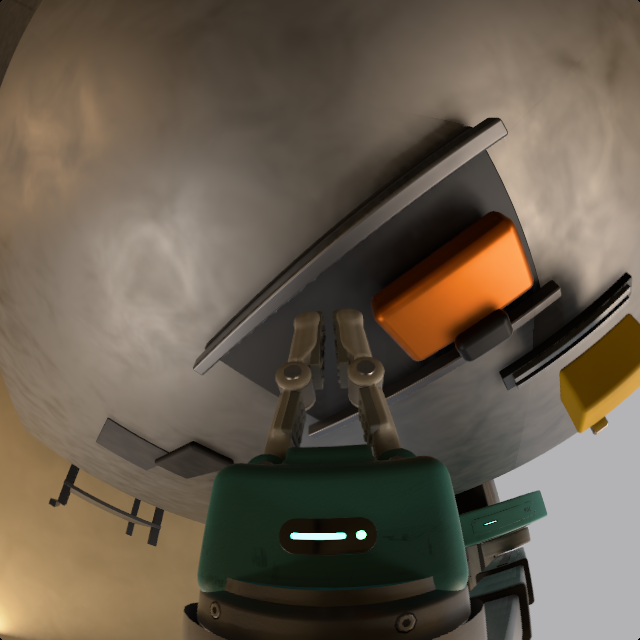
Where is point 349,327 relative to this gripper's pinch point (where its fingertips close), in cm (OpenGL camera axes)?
(0.8, 0.5, 0.8)

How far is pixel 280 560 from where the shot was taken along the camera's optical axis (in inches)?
1.47

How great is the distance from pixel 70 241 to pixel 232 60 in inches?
6.55

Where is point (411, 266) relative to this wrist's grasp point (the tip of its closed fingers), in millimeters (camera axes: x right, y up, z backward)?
(47, 38, -25)

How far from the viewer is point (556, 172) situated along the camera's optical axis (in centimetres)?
10.6

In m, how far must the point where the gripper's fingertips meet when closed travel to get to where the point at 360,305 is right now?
0.050

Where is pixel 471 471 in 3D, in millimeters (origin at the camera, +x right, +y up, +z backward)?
(278, -278, -392)

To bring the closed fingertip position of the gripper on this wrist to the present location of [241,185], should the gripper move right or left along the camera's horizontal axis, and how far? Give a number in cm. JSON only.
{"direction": "left", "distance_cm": 4.5}

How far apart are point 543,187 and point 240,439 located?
1.197 feet

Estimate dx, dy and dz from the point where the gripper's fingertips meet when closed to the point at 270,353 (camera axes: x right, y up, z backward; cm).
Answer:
(-3.9, -1.5, -6.7)

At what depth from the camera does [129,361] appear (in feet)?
0.691

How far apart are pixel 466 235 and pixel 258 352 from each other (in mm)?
150

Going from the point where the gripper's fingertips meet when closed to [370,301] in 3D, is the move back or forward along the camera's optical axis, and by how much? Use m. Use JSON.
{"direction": "forward", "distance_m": 0.040}

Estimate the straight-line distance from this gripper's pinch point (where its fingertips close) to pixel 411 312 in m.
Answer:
0.045

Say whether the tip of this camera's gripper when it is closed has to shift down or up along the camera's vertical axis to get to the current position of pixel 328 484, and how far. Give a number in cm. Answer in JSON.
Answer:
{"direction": "down", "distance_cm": 2.7}

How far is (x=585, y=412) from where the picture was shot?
121mm

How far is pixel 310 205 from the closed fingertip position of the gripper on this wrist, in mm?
70

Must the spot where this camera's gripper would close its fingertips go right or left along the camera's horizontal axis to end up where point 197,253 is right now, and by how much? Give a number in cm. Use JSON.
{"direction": "left", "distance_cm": 7.8}

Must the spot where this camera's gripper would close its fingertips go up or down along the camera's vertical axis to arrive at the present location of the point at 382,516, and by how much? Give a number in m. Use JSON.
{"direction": "down", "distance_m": 0.031}

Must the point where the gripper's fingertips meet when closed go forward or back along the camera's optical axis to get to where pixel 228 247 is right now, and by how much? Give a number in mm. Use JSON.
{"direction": "forward", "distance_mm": 27}
